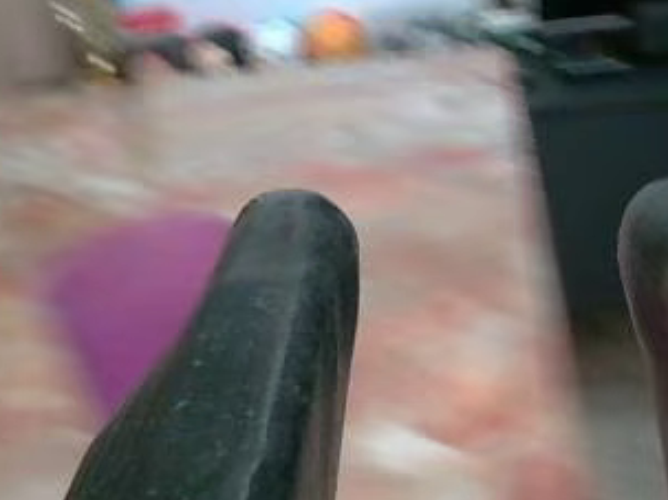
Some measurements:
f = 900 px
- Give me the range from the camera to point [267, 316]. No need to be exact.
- Estimated at 8 cm.
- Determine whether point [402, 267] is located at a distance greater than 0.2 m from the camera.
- yes
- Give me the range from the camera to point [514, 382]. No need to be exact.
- Approximately 35 cm.
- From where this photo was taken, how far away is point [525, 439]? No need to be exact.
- Its depth is about 32 cm.
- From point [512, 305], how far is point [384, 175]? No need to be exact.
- 22 cm or so.
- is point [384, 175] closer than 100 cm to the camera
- yes
